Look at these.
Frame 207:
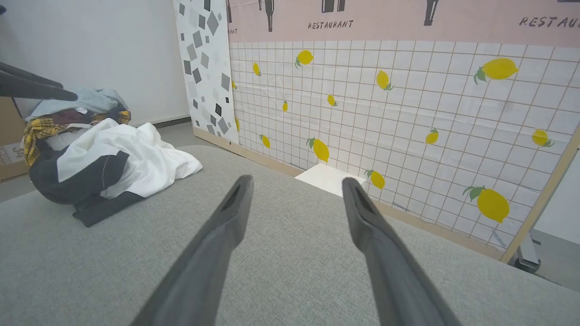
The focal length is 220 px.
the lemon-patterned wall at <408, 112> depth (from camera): 67.6 cm
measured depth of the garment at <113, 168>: 30.3 cm
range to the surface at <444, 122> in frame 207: 62.1 cm
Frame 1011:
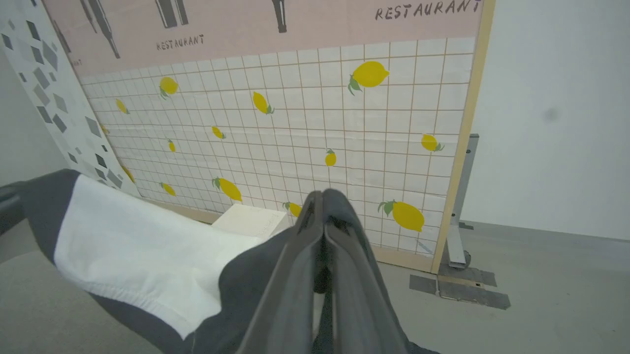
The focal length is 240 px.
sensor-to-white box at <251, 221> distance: 77.6 cm
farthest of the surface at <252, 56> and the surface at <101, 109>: the surface at <101, 109>
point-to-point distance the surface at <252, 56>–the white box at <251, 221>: 48.2 cm
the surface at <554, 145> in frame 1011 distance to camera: 56.4 cm
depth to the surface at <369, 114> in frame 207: 75.8 cm
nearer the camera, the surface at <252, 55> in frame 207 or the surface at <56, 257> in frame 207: the surface at <56, 257> in frame 207
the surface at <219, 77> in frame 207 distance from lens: 121.7 cm
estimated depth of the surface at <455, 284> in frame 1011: 65.0 cm
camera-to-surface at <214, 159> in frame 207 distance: 49.1 cm
